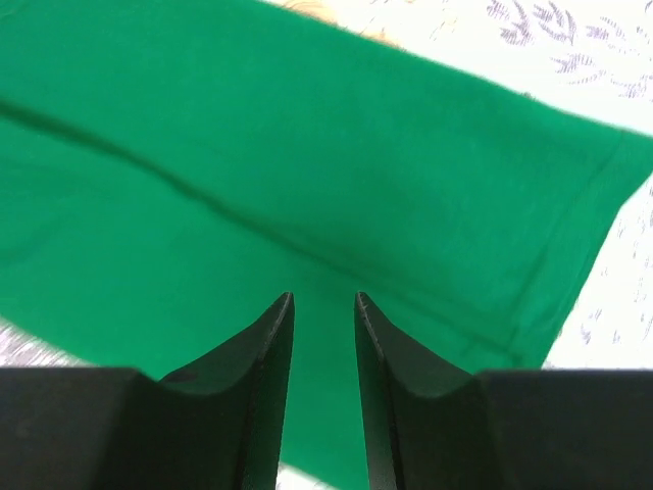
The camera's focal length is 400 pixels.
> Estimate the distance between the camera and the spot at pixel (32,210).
23.0cm
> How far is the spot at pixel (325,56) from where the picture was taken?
21.0cm
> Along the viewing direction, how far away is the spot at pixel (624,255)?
20.4cm
